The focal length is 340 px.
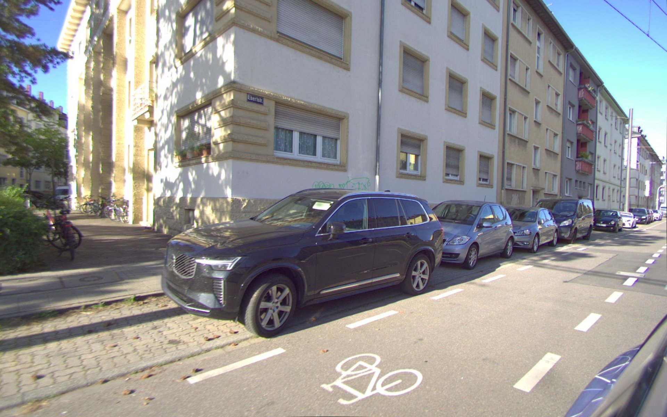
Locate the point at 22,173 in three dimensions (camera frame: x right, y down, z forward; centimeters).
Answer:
(-5126, -503, 5772)

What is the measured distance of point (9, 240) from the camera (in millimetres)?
5715

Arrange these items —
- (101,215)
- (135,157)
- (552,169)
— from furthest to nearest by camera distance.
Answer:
(552,169) > (101,215) > (135,157)

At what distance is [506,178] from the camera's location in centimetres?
2010

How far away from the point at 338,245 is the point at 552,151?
90.2 feet

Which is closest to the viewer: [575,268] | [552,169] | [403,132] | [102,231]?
[575,268]

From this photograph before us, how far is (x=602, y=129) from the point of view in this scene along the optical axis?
37.6m

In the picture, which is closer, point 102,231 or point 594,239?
point 102,231

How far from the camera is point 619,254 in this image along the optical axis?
10830 mm

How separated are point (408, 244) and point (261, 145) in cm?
491

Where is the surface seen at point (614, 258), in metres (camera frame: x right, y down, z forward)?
(8.15, 1.49, 9.86)

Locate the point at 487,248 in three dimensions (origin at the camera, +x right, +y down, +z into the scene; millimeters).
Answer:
(4090, 1094, 8895)

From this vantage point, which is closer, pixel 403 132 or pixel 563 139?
pixel 403 132

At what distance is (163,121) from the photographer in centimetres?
1222

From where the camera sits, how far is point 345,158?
36.1 ft

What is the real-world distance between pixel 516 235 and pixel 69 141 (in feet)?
122

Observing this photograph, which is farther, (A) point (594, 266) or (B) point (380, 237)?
(A) point (594, 266)

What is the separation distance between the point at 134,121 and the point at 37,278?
11.0 meters

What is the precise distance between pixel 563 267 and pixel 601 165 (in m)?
39.8

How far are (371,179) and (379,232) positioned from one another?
702 cm

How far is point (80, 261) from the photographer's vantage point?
6.74m

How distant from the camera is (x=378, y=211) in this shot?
17.8 feet

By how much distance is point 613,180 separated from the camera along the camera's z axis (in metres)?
43.3
